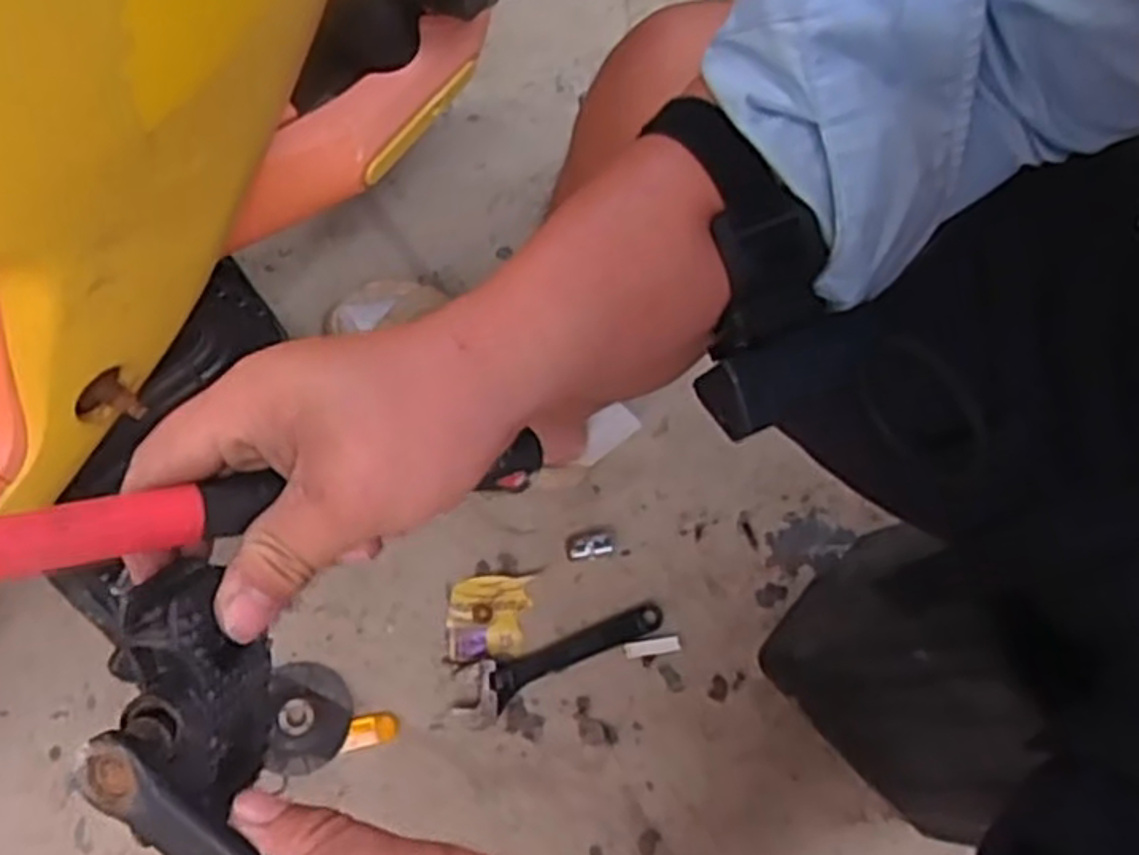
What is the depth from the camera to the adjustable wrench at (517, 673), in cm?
84.2
